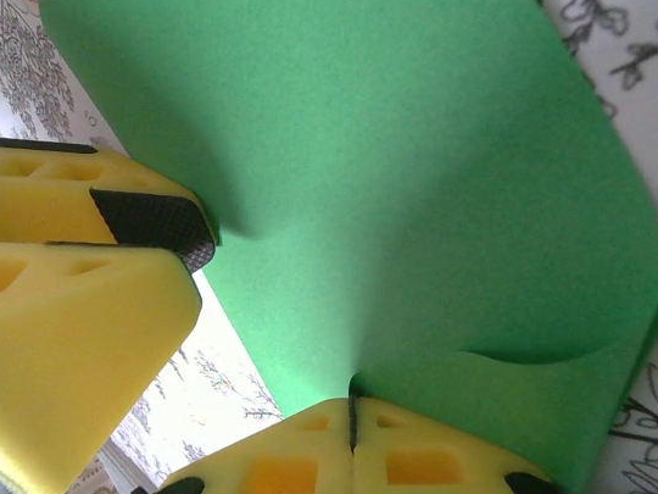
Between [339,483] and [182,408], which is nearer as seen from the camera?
[339,483]

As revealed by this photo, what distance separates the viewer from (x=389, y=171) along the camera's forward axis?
6.2 cm

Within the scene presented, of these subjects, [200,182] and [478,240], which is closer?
[478,240]

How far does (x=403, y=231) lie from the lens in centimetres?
6.5

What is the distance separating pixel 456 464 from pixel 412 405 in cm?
1.4

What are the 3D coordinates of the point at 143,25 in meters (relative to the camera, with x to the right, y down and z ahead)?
(-0.035, -0.042, 0.090)

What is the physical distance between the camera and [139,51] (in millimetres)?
95

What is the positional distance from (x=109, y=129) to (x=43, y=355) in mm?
76

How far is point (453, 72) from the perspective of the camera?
0.049m

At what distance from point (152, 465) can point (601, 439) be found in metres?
0.350

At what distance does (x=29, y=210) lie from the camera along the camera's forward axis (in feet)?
0.324

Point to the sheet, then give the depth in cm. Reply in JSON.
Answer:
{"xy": [355, 129], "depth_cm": 6.3}

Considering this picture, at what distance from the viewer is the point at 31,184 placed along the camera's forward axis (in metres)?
0.098

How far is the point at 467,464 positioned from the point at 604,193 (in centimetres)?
4.2

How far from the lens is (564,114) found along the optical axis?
4.3 centimetres

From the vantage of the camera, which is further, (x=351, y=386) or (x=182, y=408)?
(x=182, y=408)

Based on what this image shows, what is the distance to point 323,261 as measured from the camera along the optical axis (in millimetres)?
82

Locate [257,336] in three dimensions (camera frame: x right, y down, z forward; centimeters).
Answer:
(-1.7, 2.1, 11.5)
